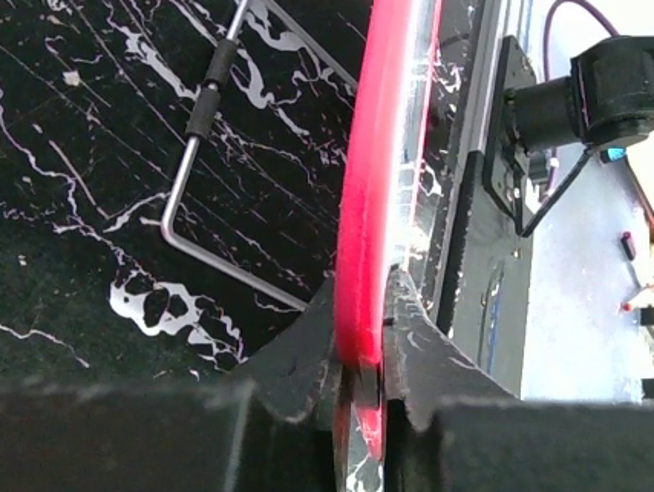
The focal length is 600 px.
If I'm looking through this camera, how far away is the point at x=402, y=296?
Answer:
It's roughly 130 mm from the lens.
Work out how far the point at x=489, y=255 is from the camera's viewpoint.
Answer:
Approximately 497 mm.
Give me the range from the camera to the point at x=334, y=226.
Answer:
350 mm, roughly.
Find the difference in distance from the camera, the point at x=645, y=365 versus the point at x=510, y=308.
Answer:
Around 323 mm deeper.
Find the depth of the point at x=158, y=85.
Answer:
About 269 mm.
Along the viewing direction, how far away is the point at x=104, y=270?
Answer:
240 mm or so.
